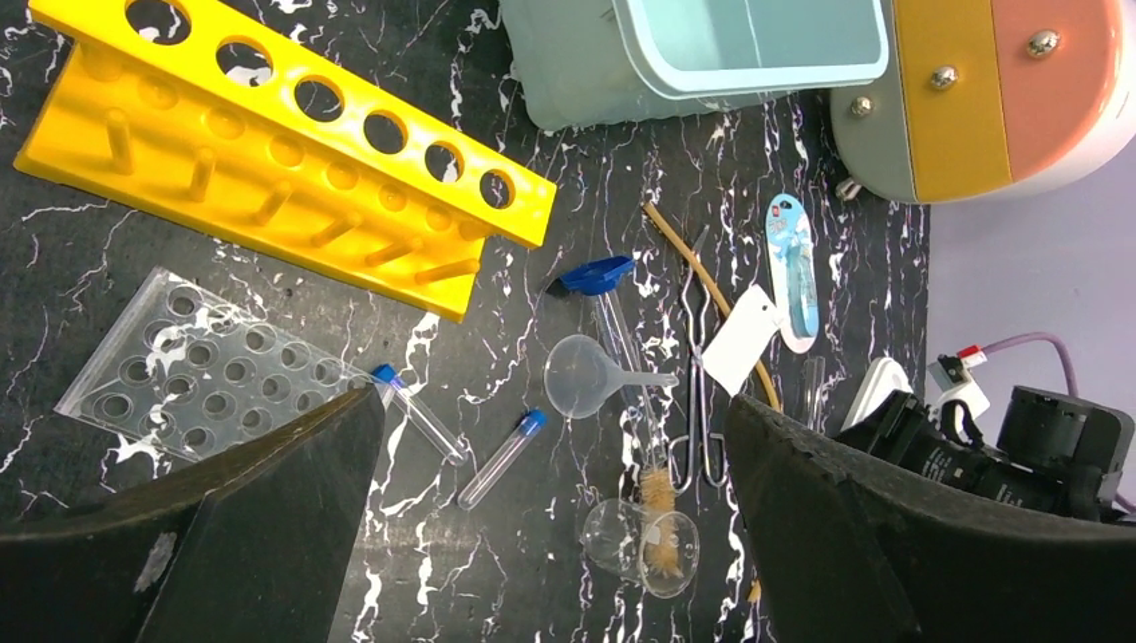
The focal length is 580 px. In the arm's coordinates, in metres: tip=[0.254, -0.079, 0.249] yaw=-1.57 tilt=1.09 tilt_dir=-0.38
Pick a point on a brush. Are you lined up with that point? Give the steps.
Brush: at (657, 496)
Spot straight below the gripper: (318, 384)
Gap right in the image ≈ 0.250 m
Gap up in the image ≈ -0.087 m
Image right, in the arm's axes = (cos(yaw), sin(yaw)) = (cos(-1.57), sin(-1.57)) = (0.001, -1.000)
Image up, in the arm's axes = (-sin(yaw), cos(yaw)) = (1.000, 0.001)
Move = gap right × image right + gap up × image up = 0.250 × (0.001, -1.000) + (-0.087) × (1.000, 0.001) = (-0.087, -0.250) m
Goal = tip + move = (0.254, -0.079) + (-0.087, -0.250) = (0.167, -0.329) m
Length of the move = √((-0.087)² + (-0.250)²) = 0.265 m
Lined up (within 0.02 m)? 0.265 ≥ 0.02, so no
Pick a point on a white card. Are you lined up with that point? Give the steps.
White card: at (740, 338)
Spot straight below the gripper: (318, 384)
Gap right in the image ≈ 0.373 m
Gap up in the image ≈ 0.044 m
Image right, in the arm's axes = (cos(yaw), sin(yaw)) = (cos(-1.57), sin(-1.57)) = (0.001, -1.000)
Image up, in the arm's axes = (-sin(yaw), cos(yaw)) = (1.000, 0.001)
Move = gap right × image right + gap up × image up = 0.373 × (0.001, -1.000) + 0.044 × (1.000, 0.001) = (0.044, -0.373) m
Goal = tip + move = (0.254, -0.079) + (0.044, -0.373) = (0.298, -0.452) m
Length of the move = √(0.044² + (-0.373)²) = 0.376 m
Lined up (within 0.02 m)? 0.376 ≥ 0.02, so no
